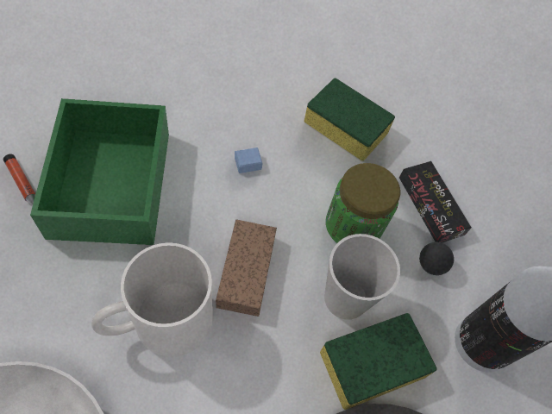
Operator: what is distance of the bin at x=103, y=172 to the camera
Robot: 27.2 inches
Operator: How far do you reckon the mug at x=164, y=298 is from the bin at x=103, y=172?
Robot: 7.4 inches
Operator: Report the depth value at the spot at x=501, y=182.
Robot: 29.4 inches
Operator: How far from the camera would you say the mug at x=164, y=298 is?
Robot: 24.3 inches
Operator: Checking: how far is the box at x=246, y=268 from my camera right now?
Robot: 24.4 inches
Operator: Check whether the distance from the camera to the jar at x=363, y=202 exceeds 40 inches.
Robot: no
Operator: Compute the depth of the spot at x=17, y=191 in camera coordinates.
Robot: 26.4 inches
